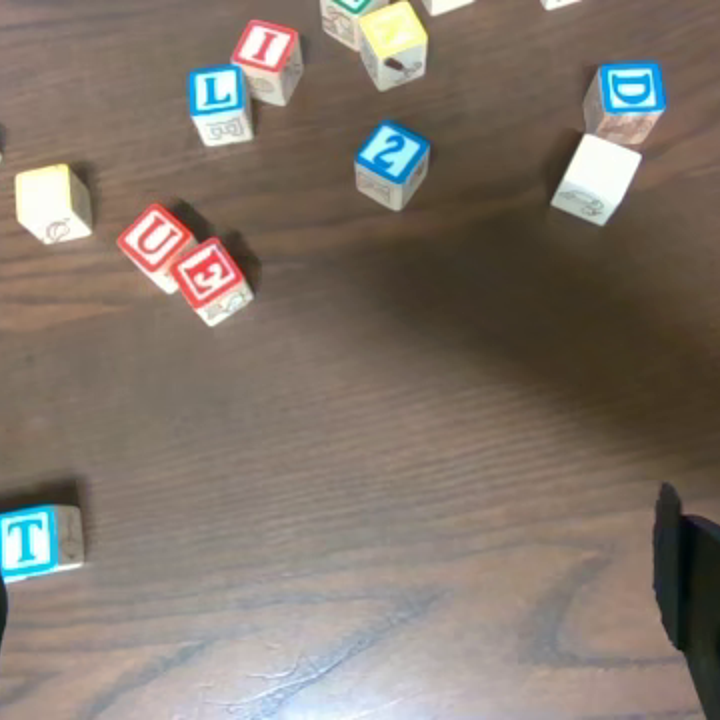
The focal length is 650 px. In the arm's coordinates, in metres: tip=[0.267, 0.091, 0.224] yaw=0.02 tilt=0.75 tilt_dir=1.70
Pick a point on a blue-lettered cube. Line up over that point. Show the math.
Blue-lettered cube: pixel (217, 83)
Going straight down, the gripper lands at: (370, 576)
Gap right in the picture ~ -0.079 m
Gap up in the picture ~ 0.259 m
Picture right, in the arm's axes = (cos(yaw), sin(yaw)) = (cos(0.02), sin(0.02)) = (1.000, 0.020)
Picture up, in the arm's axes = (-sin(yaw), cos(yaw)) = (-0.020, 1.000)
Move = gap right * picture right + gap up * picture up = -0.079 * (1.000, 0.020) + 0.259 * (-0.020, 1.000) = (-0.084, 0.257) m
Target = tip + move = (0.267, 0.091) + (-0.084, 0.257) = (0.183, 0.348) m
Distance to move = sqrt((-0.084)**2 + 0.257**2) = 0.270 m
Already lined up (within 0.02 m)? 0.270 >= 0.02, so no
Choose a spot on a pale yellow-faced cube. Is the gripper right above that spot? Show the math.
Pale yellow-faced cube: pixel (53, 197)
Going straight down, the gripper lands at: (370, 576)
Gap right in the picture ~ -0.167 m
Gap up in the picture ~ 0.193 m
Picture right, in the arm's axes = (cos(yaw), sin(yaw)) = (cos(0.02), sin(0.02)) = (1.000, 0.020)
Picture up, in the arm's axes = (-sin(yaw), cos(yaw)) = (-0.020, 1.000)
Move = gap right * picture right + gap up * picture up = -0.167 * (1.000, 0.020) + 0.193 * (-0.020, 1.000) = (-0.171, 0.190) m
Target = tip + move = (0.267, 0.091) + (-0.171, 0.190) = (0.096, 0.281) m
Distance to move = sqrt((-0.171)**2 + 0.190**2) = 0.256 m
Lined up (within 0.02 m)? 0.256 >= 0.02, so no
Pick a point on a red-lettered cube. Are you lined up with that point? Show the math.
Red-lettered cube: pixel (209, 277)
Going straight down, the gripper lands at: (370, 576)
Gap right in the picture ~ -0.078 m
Gap up in the picture ~ 0.144 m
Picture right, in the arm's axes = (cos(yaw), sin(yaw)) = (cos(0.02), sin(0.02)) = (1.000, 0.020)
Picture up, in the arm's axes = (-sin(yaw), cos(yaw)) = (-0.020, 1.000)
Move = gap right * picture right + gap up * picture up = -0.078 * (1.000, 0.020) + 0.144 * (-0.020, 1.000) = (-0.081, 0.142) m
Target = tip + move = (0.267, 0.091) + (-0.081, 0.142) = (0.186, 0.233) m
Distance to move = sqrt((-0.081)**2 + 0.142**2) = 0.163 m
Lined up (within 0.02 m)? 0.163 >= 0.02, so no
